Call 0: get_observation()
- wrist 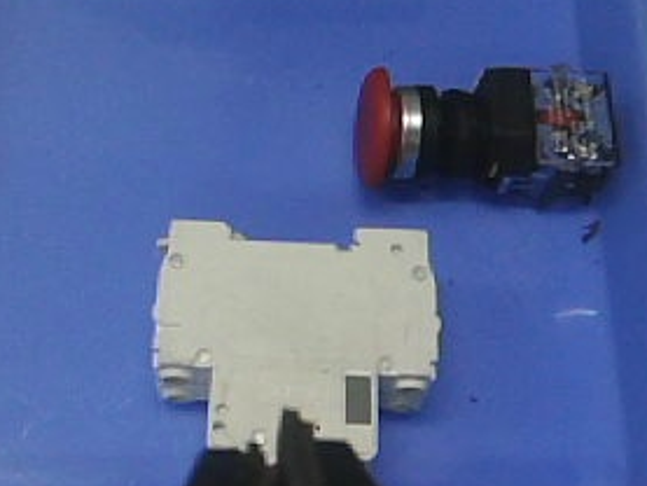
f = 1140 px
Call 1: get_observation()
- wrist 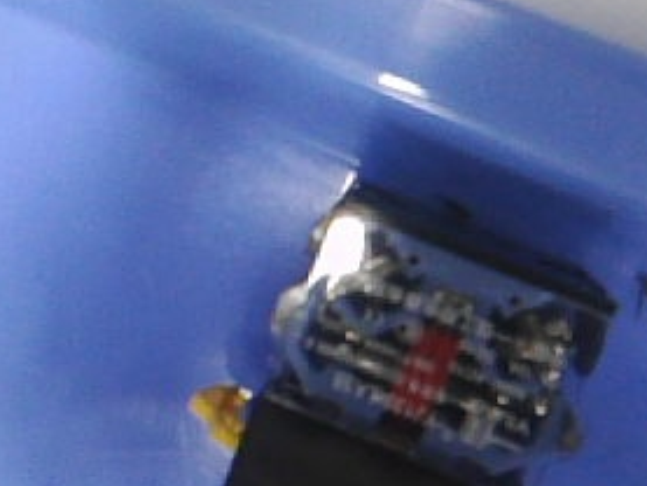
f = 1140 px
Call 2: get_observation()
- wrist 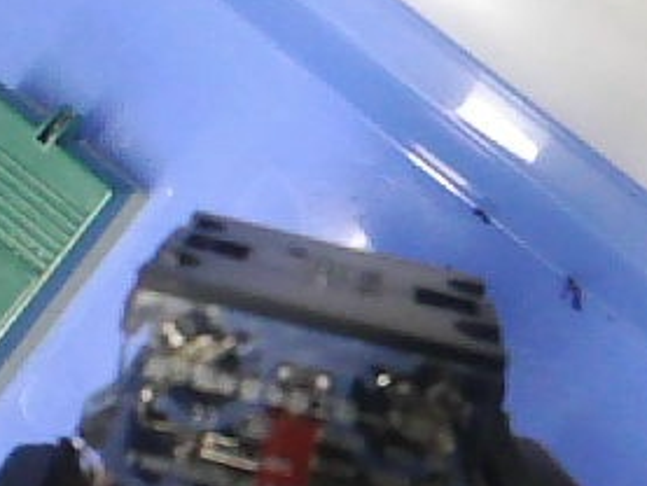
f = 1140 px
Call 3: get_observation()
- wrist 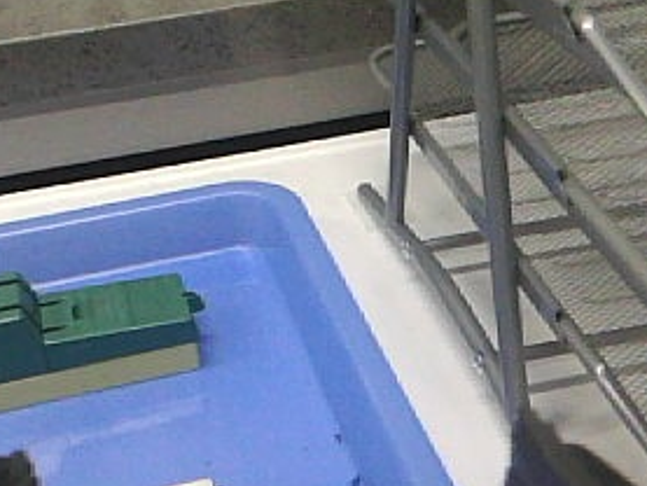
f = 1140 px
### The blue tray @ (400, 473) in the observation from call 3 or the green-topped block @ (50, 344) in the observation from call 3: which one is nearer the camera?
the blue tray

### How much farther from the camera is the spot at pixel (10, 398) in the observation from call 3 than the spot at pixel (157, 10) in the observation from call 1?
36.1 cm

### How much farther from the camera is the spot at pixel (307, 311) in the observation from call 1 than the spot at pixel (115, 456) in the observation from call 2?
2.7 cm

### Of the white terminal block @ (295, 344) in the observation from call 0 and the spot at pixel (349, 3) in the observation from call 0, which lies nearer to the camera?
the white terminal block @ (295, 344) in the observation from call 0

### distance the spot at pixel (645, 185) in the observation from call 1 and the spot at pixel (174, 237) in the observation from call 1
6.8 cm

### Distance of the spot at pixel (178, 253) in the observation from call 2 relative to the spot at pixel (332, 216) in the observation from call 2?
16.9 cm

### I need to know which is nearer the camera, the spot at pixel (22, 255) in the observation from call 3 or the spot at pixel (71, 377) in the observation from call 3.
the spot at pixel (71, 377) in the observation from call 3

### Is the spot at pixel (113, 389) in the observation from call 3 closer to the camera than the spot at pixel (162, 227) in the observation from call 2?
no

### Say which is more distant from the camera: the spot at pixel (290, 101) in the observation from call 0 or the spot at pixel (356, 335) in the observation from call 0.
the spot at pixel (290, 101) in the observation from call 0

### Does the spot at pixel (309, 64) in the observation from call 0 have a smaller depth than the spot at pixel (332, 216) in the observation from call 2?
no

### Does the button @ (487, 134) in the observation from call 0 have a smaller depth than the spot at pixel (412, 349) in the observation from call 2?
no

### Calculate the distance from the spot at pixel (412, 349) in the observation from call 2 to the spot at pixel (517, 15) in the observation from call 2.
19.0 cm

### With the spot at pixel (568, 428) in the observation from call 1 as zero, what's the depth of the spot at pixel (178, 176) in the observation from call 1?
3.1 cm

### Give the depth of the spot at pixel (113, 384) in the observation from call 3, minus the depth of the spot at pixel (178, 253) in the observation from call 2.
39.8 cm

